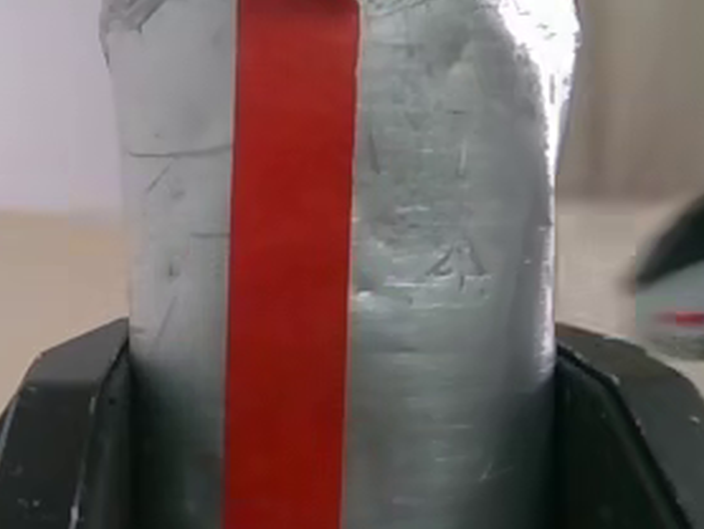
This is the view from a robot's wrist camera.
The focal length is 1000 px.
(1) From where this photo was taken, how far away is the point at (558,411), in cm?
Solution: 8.6 cm
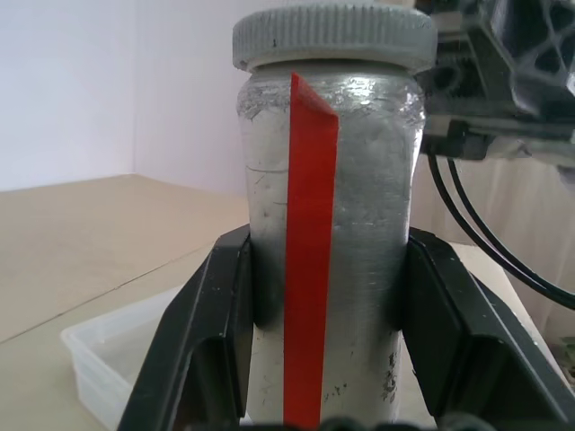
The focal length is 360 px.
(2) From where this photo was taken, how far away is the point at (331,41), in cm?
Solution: 6.4 cm
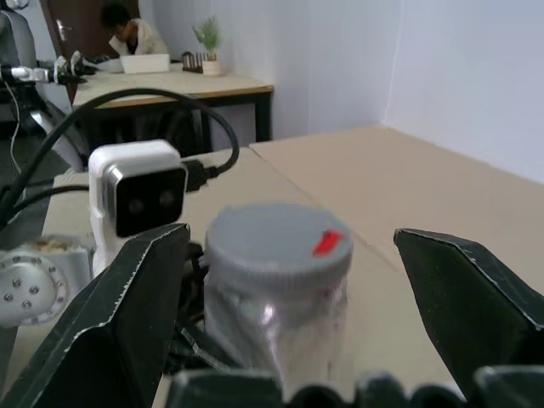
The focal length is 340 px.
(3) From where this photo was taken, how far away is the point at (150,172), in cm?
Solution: 17.1 cm
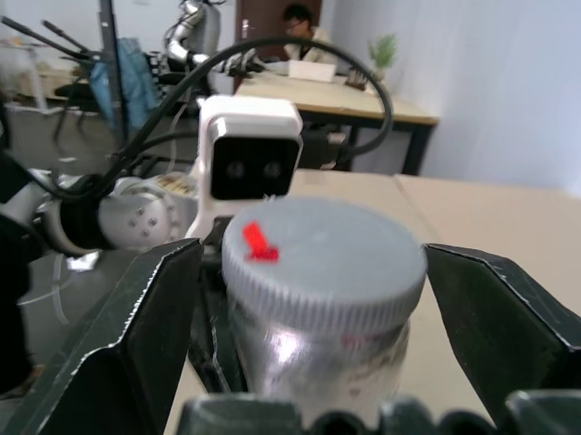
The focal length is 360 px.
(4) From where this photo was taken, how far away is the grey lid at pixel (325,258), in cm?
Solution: 8.7 cm
